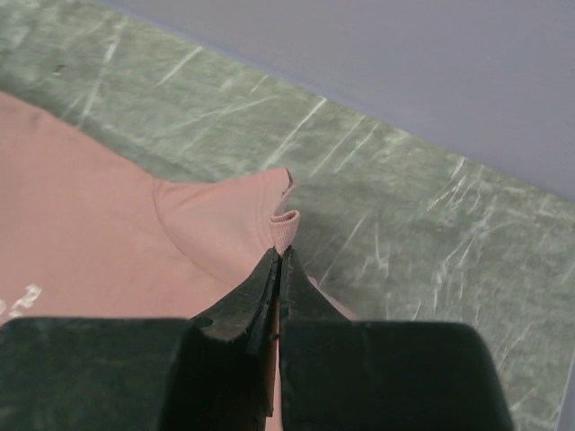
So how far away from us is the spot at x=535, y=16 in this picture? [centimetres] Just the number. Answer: 21.4
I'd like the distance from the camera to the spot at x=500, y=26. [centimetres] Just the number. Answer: 23.0
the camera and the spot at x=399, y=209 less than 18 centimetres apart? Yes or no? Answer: No
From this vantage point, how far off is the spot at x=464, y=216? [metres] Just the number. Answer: 0.365
